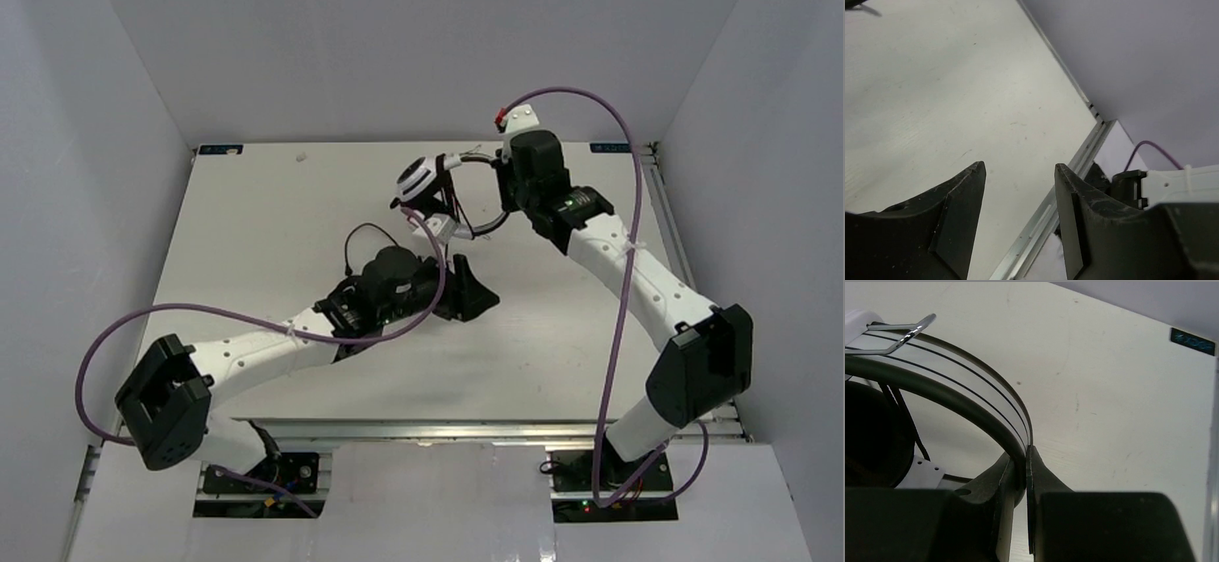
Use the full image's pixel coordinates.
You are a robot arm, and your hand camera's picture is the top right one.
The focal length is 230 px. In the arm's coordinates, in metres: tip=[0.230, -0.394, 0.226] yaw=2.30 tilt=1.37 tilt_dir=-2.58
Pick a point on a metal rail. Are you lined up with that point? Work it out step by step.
Metal rail: at (1044, 216)
Going straight down, the gripper lands at: (925, 205)
Error right in the picture ≈ 0.206 m
Error up in the picture ≈ 0.001 m
Picture right, in the arm's axes = (cos(yaw), sin(yaw)) = (cos(2.30), sin(2.30)) = (-0.666, 0.746)
Picture up, in the arm's axes = (-sin(yaw), cos(yaw)) = (-0.746, -0.666)
Move = error right * picture right + error up * picture up = 0.206 * (-0.666, 0.746) + 0.001 * (-0.746, -0.666) = (-0.138, 0.153) m
Target = tip + move = (0.230, -0.394) + (-0.138, 0.153) = (0.092, -0.241) m
Length of the move = sqrt((-0.138)^2 + 0.153^2) = 0.206 m
Lined up (within 0.02 m)? 0.206 >= 0.02, so no
